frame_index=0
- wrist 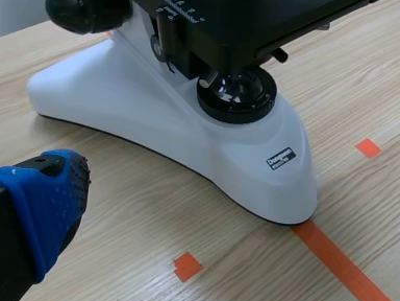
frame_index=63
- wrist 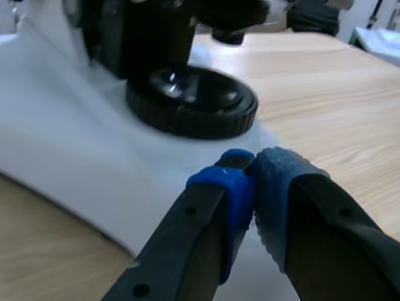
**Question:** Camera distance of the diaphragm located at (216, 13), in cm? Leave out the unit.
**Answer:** 17.2

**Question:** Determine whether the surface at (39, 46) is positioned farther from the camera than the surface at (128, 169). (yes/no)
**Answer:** Yes.

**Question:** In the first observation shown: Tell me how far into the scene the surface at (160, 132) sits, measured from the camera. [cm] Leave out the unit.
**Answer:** 35.0

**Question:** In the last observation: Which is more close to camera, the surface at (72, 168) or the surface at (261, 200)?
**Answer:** surface at (261, 200)

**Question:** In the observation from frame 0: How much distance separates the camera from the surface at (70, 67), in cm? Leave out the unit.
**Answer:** 39.6

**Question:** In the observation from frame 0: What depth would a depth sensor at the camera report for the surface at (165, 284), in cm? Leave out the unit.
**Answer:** 31.1

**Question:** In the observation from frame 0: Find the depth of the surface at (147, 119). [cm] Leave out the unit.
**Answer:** 35.5

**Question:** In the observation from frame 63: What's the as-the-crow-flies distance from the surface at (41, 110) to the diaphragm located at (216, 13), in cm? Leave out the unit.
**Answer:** 10.2

